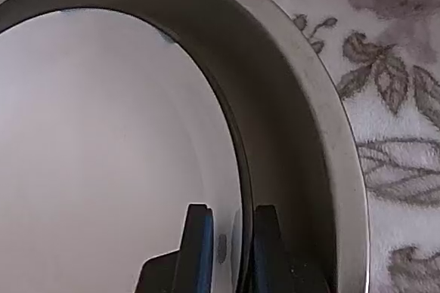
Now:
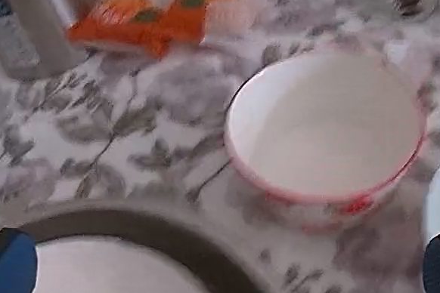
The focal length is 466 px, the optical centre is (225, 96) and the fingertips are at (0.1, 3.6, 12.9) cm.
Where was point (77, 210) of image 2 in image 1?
out of view
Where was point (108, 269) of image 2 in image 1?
[58, 47]
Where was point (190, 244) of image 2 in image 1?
out of view
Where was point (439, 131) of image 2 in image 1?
out of view
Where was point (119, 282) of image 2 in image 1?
[72, 57]
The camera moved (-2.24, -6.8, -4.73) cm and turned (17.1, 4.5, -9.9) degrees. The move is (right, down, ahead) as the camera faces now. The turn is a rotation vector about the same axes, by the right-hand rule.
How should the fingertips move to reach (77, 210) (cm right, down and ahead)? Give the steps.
In image 1: out of view, so can't triangulate
Depth by eye: about 24.2 cm
Right of the camera: about -8.1 cm
Down from the camera: about 6.3 cm
From the fingertips = (right, down, depth) - fingertips = (-8.1, 6.3, 24.2) - (0.1, 3.6, 12.9) = (-8.2, 2.7, 11.3) cm
Is that point where the fingertips would close? no
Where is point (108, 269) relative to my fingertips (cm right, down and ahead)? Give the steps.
In image 1: (58, 47)
Lens distortion: too large to triangulate
Depth by eye: about 22.2 cm
Right of the camera: about -6.0 cm
Down from the camera: about 8.9 cm
From the fingertips = (right, down, depth) - fingertips = (-6.0, 8.9, 22.2) - (0.1, 3.6, 12.9) = (-6.1, 5.3, 9.3) cm
Is that point where the fingertips would close? no
